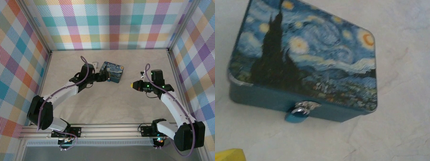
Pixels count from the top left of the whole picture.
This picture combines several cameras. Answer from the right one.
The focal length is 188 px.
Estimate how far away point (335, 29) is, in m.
0.248
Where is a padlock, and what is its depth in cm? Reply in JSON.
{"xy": [298, 113], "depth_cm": 23.4}
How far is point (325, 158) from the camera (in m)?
0.260
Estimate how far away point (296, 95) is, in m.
0.191
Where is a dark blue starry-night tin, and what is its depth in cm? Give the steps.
Pixel: (307, 53)
Edges: (236, 41), (375, 67)
Size in pixels = √((375 − 236)² + (67 − 41)²) = 141 px
Actual size ≈ 17.3 cm
Distance = focal length × actual size ÷ size in pixels = 188 × 17.3 ÷ 141 = 23.1 cm
